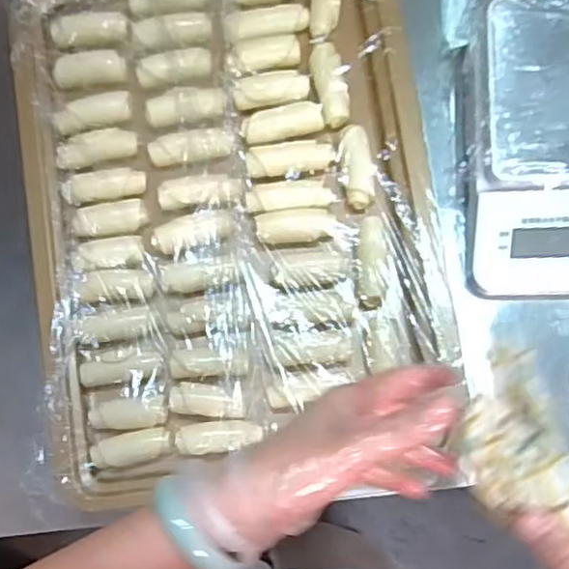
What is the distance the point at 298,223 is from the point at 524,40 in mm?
212

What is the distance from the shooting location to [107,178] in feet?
1.849

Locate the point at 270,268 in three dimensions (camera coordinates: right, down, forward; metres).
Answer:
(-0.015, -0.010, 0.539)

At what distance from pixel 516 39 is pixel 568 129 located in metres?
0.081

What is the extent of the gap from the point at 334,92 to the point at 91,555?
17.11 inches

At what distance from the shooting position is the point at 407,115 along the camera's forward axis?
0.581 meters

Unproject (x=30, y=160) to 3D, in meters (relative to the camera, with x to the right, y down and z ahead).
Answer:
(-0.227, -0.106, 0.572)

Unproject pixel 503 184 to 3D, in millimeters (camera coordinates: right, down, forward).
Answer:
(162, -68, 539)

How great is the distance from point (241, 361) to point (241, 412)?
41 millimetres

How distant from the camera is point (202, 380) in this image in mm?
513

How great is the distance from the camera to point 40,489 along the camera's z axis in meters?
0.494

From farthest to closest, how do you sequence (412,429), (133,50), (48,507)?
(133,50), (48,507), (412,429)

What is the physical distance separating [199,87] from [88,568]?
1.405 feet

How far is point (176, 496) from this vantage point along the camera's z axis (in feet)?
0.975

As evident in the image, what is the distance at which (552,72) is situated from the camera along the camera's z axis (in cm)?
56.0

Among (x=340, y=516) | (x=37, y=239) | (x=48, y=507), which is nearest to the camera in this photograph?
(x=48, y=507)

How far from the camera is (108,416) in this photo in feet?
1.670

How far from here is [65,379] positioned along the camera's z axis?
1.682ft

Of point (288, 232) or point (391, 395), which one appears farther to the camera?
point (288, 232)

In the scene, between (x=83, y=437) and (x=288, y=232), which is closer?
(x=83, y=437)

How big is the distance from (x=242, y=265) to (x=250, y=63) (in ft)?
0.588

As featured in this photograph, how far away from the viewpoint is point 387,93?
591 millimetres
